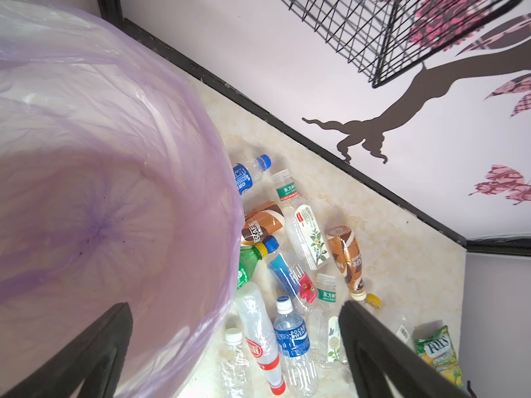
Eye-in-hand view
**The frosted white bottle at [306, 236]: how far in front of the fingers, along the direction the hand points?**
30.6 cm

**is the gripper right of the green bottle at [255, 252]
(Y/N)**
N

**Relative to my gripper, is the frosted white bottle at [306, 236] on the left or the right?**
right

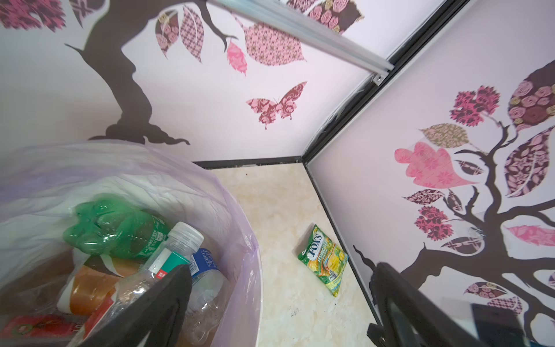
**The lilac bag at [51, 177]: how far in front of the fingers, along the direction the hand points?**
11.3 cm

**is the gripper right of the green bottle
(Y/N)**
Y

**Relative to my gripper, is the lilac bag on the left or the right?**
left

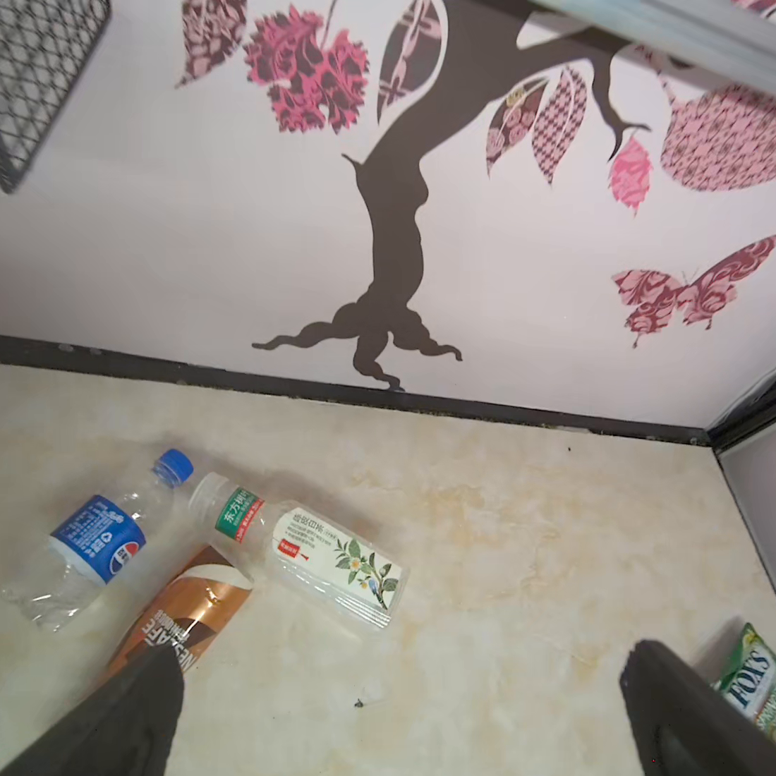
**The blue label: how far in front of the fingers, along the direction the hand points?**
22.9 cm

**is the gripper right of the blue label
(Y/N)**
Y

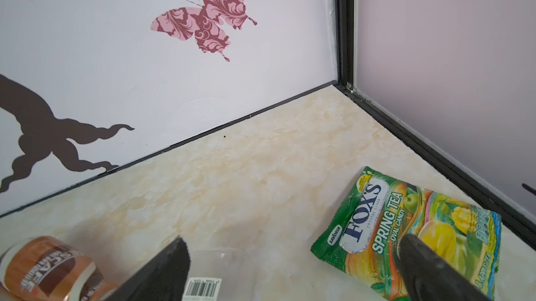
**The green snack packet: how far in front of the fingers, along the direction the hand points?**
11.6 cm

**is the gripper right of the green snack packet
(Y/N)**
N

